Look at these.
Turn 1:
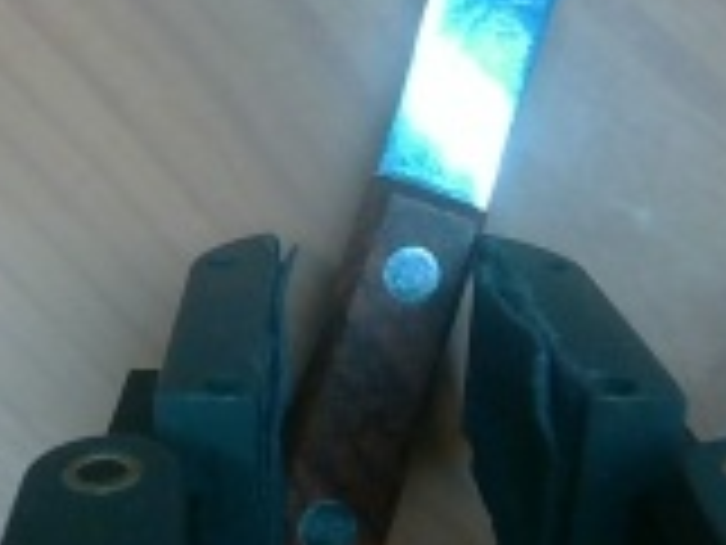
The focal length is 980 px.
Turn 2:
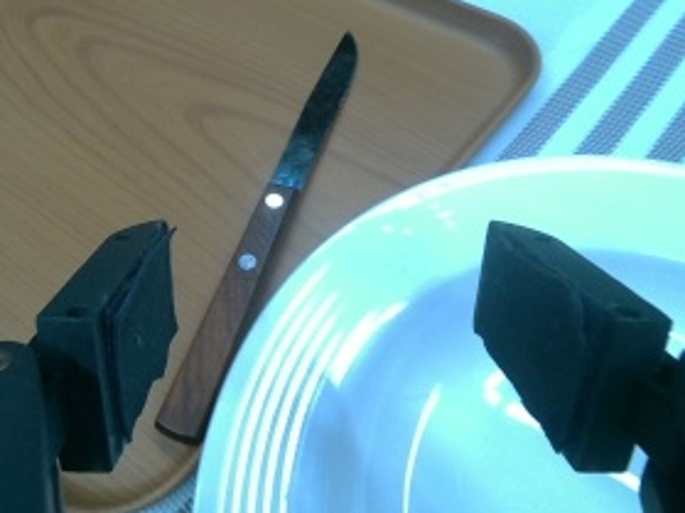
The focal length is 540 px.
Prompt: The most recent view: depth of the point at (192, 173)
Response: The point at (192, 173) sits 8.6 inches from the camera.

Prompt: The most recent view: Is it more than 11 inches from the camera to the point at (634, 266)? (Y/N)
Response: N

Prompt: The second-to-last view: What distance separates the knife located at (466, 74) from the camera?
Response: Along the camera's viewing axis, the knife located at (466, 74) is 4.5 inches out.

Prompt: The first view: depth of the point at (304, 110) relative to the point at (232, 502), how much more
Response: Measured from the camera, the point at (304, 110) sits behind the point at (232, 502) by 1.6 inches.

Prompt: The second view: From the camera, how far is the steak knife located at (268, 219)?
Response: The distance from the camera to the steak knife located at (268, 219) comes out to 7.9 inches.

